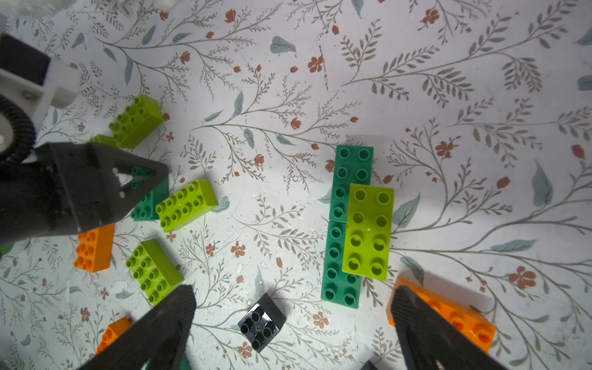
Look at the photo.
(1) Is the lime green lego brick located at (x=371, y=199) located right of the jaws in this frame?
Options: Yes | No
Solution: Yes
(2) With the orange brick located at (x=467, y=320) as the goal, is the required motion of the lime green lego brick located at (x=371, y=199) to the left or to the right in the image?
Options: left | right
Solution: right
(3) vertically in the picture, does the lime green lego brick located at (x=371, y=199) go down or up to reach the orange brick located at (x=467, y=320)?
Options: up | down
Solution: down
